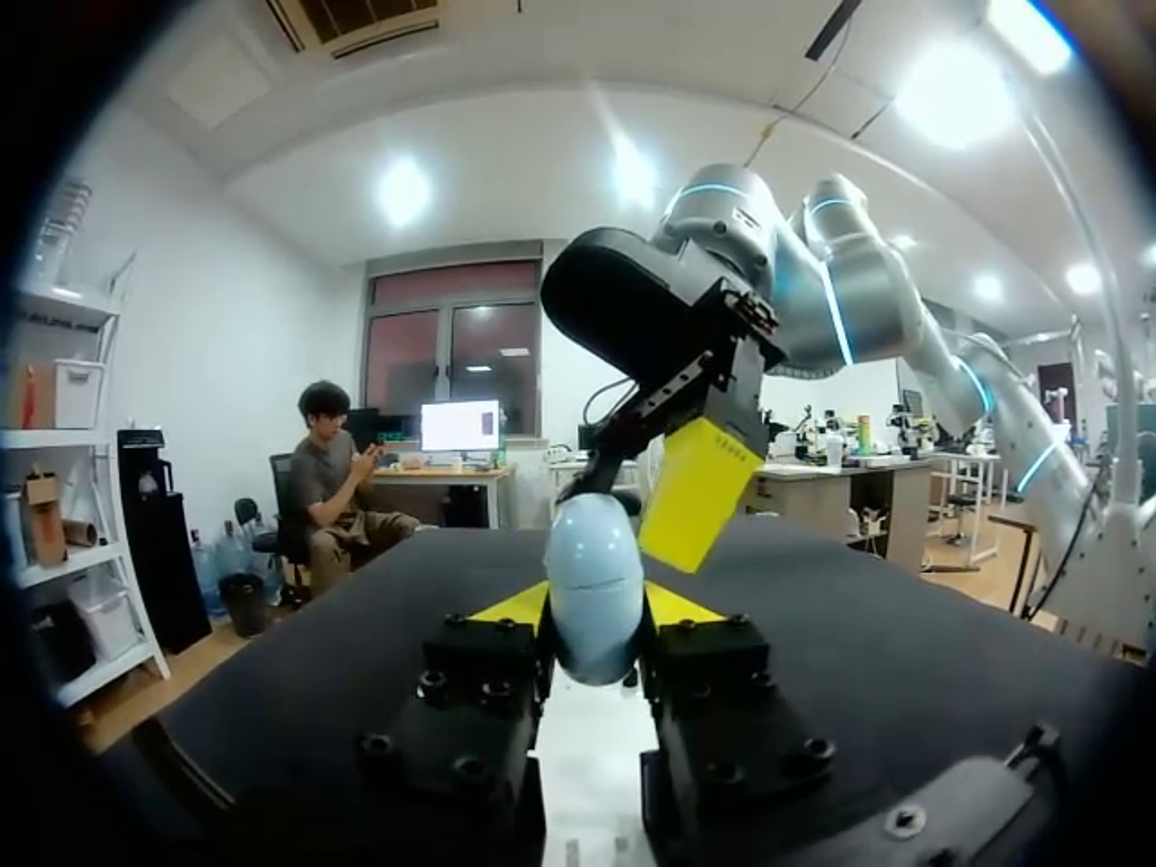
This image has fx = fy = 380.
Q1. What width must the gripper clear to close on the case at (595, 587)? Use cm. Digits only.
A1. 2.6

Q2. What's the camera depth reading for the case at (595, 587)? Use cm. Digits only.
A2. 9.2

